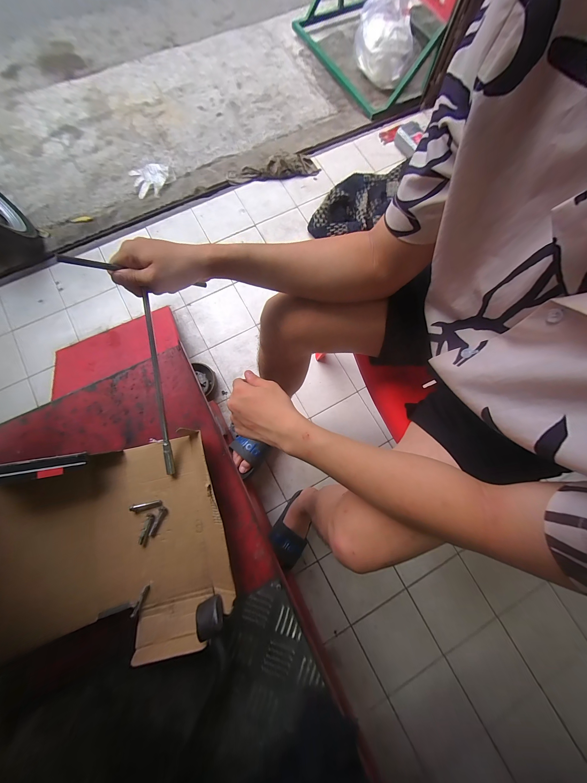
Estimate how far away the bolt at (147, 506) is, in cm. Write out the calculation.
Edge pixels: (129, 510), (162, 503)
Physical size ~ 5.0 cm
Size in pixels = sqrt((162 - 129)**2 + (510 - 503)**2) = 34 px
Focal length ~ 250 px
Distance = focal length * physical size / size in pixels = 250 * 5.0 / 34 = 36.8 cm
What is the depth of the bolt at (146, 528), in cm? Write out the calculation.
Edge pixels: (152, 513), (141, 546)
Physical size ~ 4.9 cm
Size in pixels = sqrt((152 - 141)**2 + (546 - 513)**2) = 35 px
Distance = focal length * physical size / size in pixels = 250 * 4.9 / 35 = 35.0 cm
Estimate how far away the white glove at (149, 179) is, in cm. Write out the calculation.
Edge pixels: (129, 175), (169, 175)
Physical size ~ 17.6 cm
Size in pixels = 169 - 129 = 40 px
Distance = focal length * physical size / size in pixels = 250 * 17.6 / 40 = 110.0 cm
